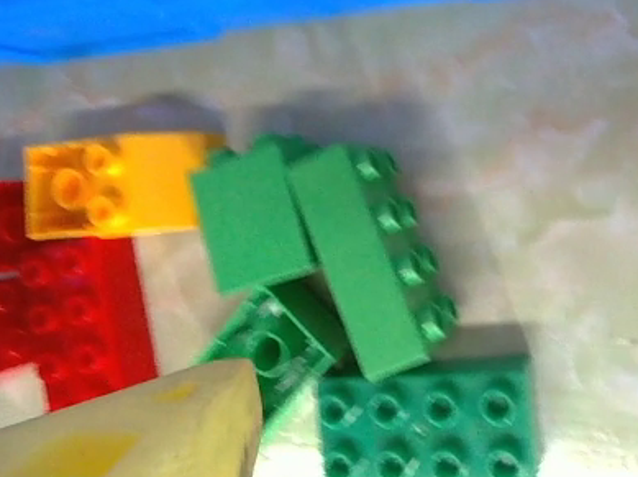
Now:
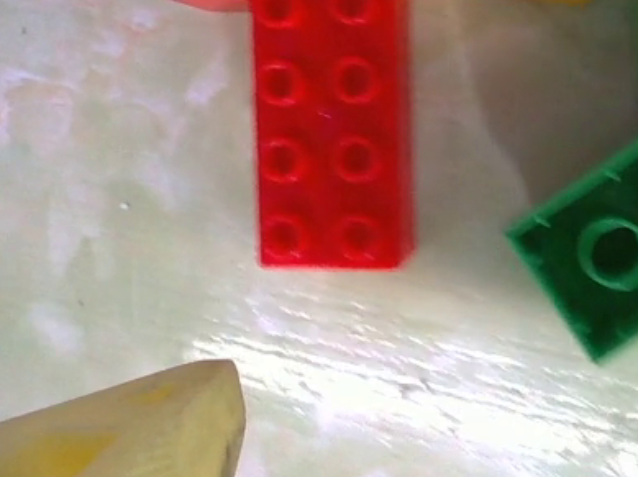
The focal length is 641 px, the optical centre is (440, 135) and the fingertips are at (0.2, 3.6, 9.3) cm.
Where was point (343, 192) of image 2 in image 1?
[85, 380]
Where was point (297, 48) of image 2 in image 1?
[47, 296]
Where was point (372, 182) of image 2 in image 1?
[100, 371]
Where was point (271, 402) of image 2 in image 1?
out of view
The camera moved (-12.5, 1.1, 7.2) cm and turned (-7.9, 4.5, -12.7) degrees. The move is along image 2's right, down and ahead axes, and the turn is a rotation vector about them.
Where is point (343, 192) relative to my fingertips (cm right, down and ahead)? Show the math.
In image 1: (85, 380)
Lens distortion: small
Corrected for the turn = (85, 380) rotated by (7.9, -4.5, 12.7) degrees = (-7, 204)
Disparity in x = -7 - 343 = -350 px
Pixels from centre = -7 - 440 = -447 px
Depth = (focal length × move right - pixels from centre × move ahead) / disparity = (641 × (-12.5) - (-447) × 7.2) / (-350) = (-8012.5 - (-3218.4)) / (-350) = -4794.1 / (-350) = 13.7 cm
Right of the camera = (x - centre x) × depth / focal length = (343 - 440) × 13.7 / 641 = -2.1 cm
Down from the camera = (y - centre y) × depth / focal length = (192 - 135) × 13.7 / 641 = 1.2 cm
Offset = (right, down, depth) - fingertips = (-2.1, 1.2, 13.7) - (0.2, 3.6, 9.3) = (-2.3, -2.4, 4.4) cm
If I closed now, would that point be between the fingertips? no
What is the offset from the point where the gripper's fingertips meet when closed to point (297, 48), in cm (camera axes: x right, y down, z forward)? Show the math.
In image 1: (47, 296)
Lens distortion: small
Corrected for the turn = (47, 296) rotated by (7.9, -4.5, 12.7) degrees = (-36, 113)
Disparity in x = -36 - 297 = -333 px
Pixels from centre = -36 - 440 = -476 px
Depth = (focal length × move right - pixels from centre × move ahead) / disparity = (641 × (-12.5) - (-476) × 7.2) / (-333) = (-8012.5 - (-3427.2)) / (-333) = -4585.3 / (-333) = 13.8 cm
Right of the camera = (x - centre x) × depth / focal length = (297 - 440) × 13.8 / 641 = -3.1 cm
Down from the camera = (y - centre y) × depth / focal length = (48 - 135) × 13.8 / 641 = -1.9 cm
Offset = (right, down, depth) - fingertips = (-3.1, -1.9, 13.8) - (0.2, 3.6, 9.3) = (-3.3, -5.5, 4.5) cm
If I closed now, would that point be between the fingertips? no
